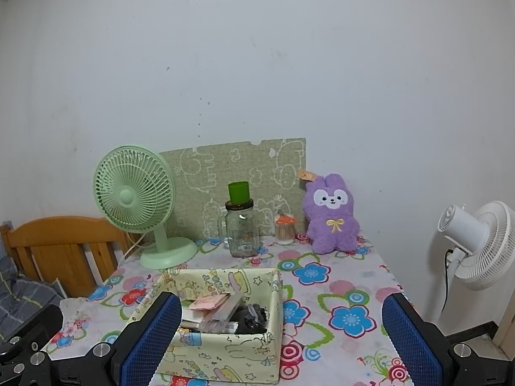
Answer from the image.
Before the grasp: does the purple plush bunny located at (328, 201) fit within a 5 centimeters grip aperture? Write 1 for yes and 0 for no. 0
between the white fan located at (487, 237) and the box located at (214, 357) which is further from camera the white fan
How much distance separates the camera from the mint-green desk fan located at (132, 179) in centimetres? 50.2 centimeters
